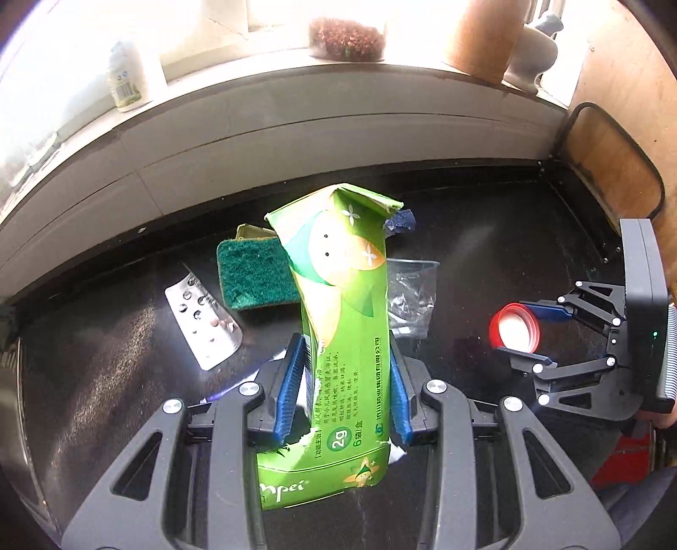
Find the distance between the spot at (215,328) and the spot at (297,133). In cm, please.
It comes to 21.0cm.
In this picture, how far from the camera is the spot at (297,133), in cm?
23.1cm.
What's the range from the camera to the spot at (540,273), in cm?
Its depth is about 28.3cm.
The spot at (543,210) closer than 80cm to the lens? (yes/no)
Yes
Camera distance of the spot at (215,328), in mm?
Somewhere near 231mm.
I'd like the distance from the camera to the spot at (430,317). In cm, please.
Close to 24.7cm.
